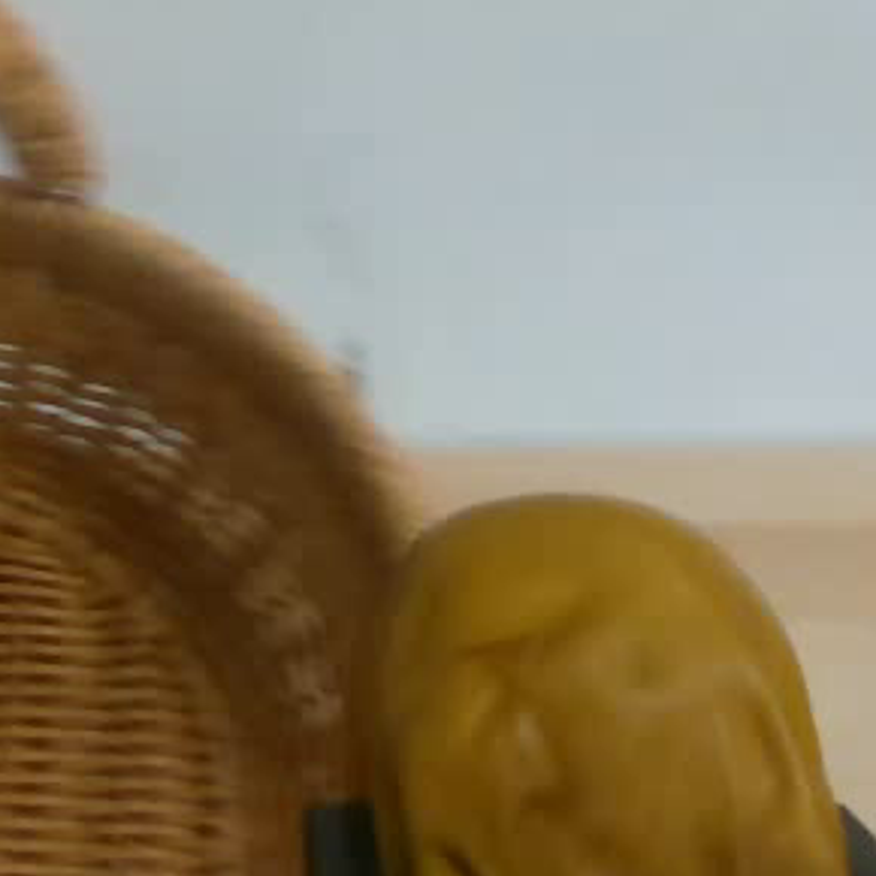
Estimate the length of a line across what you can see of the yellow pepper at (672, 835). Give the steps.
True size ≈ 3.8 cm
Endpoints: (393, 861), (838, 820)
Apparent size = √((838 − 393)² + (861 − 820)²) = 447 px
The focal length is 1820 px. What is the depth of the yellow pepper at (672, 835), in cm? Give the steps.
Distance = focal length × true size ÷ apparent size = 1820 × 3.8 ÷ 447 = 15.5 cm
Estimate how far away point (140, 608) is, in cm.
40.8
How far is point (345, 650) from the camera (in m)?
0.365
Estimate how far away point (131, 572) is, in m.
0.410
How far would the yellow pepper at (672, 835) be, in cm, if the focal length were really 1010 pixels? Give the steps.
Distance = focal length × true size ÷ apparent size = 1010 × 3.8 ÷ 447 = 8.6 cm
